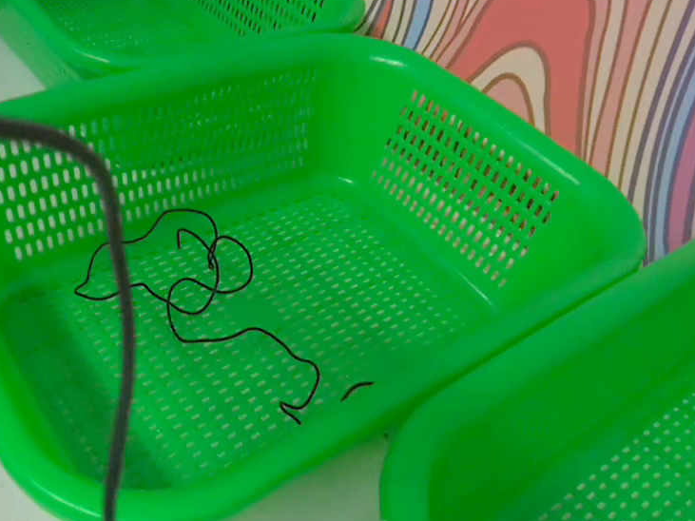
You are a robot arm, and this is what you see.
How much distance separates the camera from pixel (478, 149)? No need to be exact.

Close to 19 inches.

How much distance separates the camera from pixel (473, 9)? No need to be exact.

Close to 23 inches.

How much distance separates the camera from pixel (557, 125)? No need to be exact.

Close to 22 inches.

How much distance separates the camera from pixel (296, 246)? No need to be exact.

Close to 18 inches.

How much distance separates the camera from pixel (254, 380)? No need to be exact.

Close to 15 inches.

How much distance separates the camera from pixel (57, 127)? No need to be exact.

Close to 14 inches.

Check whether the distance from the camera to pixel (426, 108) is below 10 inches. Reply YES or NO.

NO

